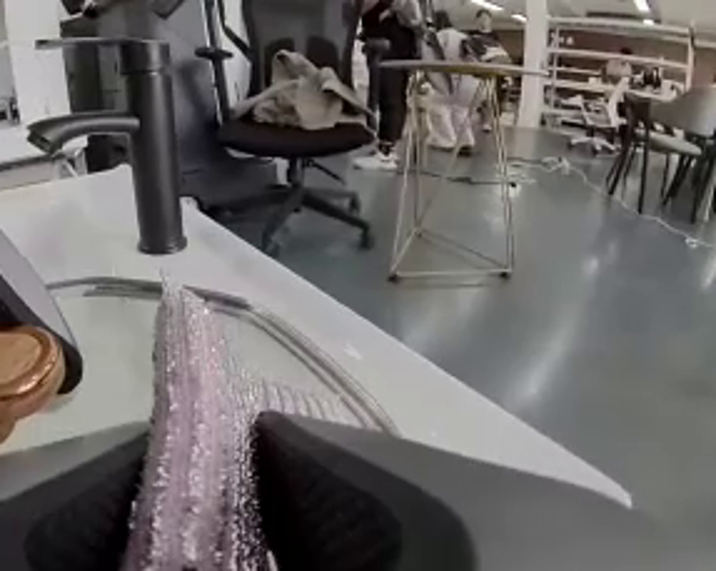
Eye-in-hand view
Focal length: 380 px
[request] If I'm looking through this camera, how far away is the silvery scrub cloth at (x=185, y=552)?
[reply] 6.3 centimeters
[request] Which is closer to where the photo was taken from, the spot at pixel (x=240, y=41) or the spot at pixel (x=165, y=450)?
[reply] the spot at pixel (x=165, y=450)
[request] I'd like the distance from the camera to the spot at pixel (x=130, y=143).
[reply] 24.2 centimeters
